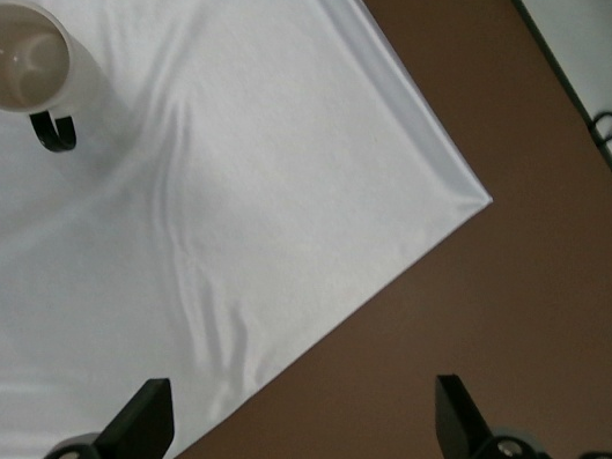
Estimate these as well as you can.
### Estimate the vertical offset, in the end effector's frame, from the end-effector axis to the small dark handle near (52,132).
Up by 11.0cm

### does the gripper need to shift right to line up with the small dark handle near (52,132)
No

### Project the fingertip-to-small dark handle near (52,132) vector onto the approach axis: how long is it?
24.7cm

